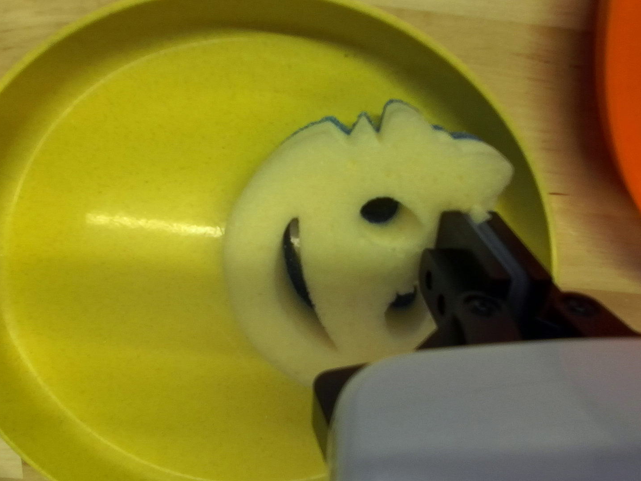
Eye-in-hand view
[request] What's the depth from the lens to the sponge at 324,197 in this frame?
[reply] Its depth is about 15.5 centimeters.
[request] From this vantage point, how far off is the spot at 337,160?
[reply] About 15.1 centimeters from the camera.
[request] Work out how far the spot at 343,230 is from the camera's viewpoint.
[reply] 15.8 centimeters.
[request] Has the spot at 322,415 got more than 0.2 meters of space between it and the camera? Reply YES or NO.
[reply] NO.
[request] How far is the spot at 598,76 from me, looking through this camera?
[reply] Roughly 18.5 centimeters.
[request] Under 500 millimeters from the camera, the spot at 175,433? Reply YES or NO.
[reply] YES.
